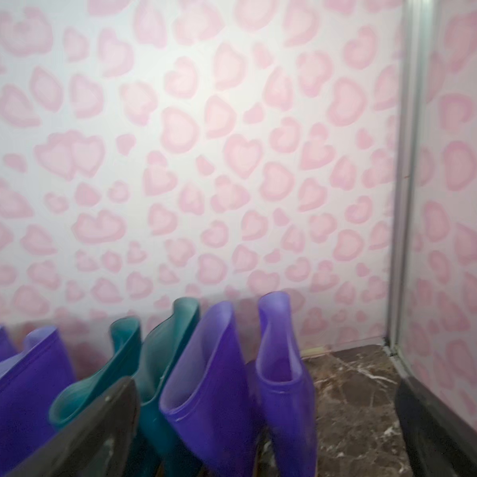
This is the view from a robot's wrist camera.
Operator: What distance along the pointing axis separates the jaws from the paper-stuffed teal boot at [165, 342]? Report lengths in inches.
Robot: Close to 8.3 inches.
Operator: Does the paper-stuffed teal boot at [165, 342] lie left or right of the jaws?
Robot: The paper-stuffed teal boot at [165, 342]? left.
Operator: The gripper must shift which way to line up with the purple boot at [287, 390], left or right?
Robot: I'd say right.
Operator: how far till the fingertips are even with the purple boot at [287, 390]
Report lengths in inches.
Robot: 4.9 inches along the approach axis.
